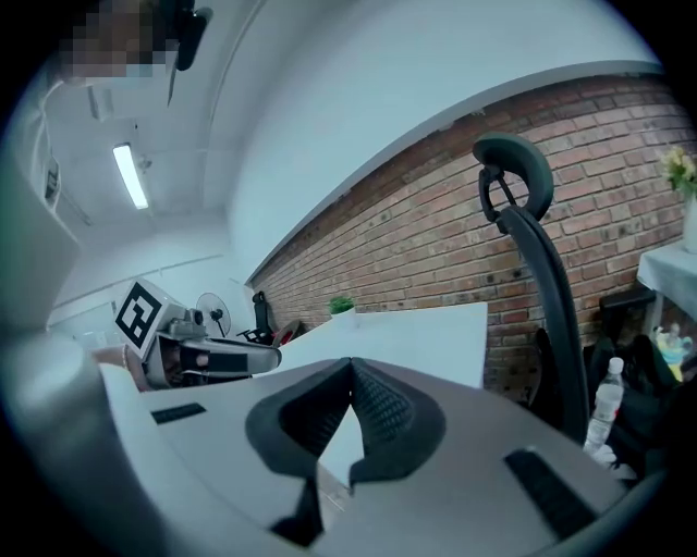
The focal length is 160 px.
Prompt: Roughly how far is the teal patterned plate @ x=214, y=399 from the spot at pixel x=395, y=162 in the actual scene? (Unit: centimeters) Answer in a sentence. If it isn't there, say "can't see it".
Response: can't see it

